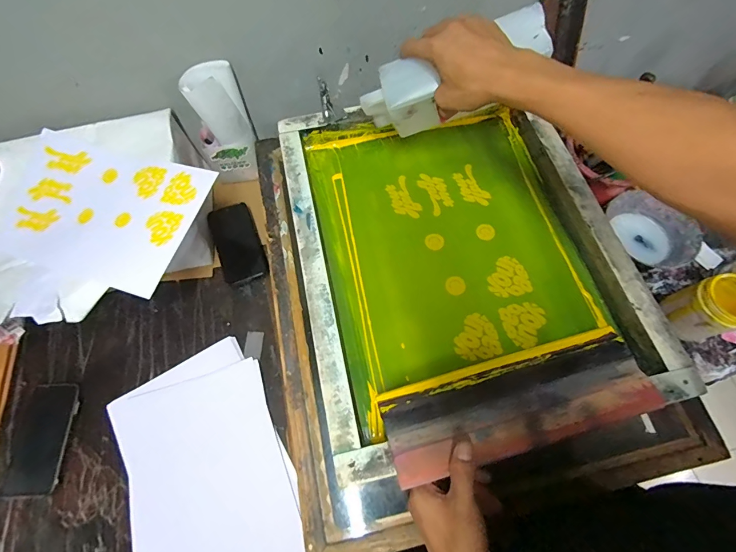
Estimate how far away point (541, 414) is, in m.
0.366
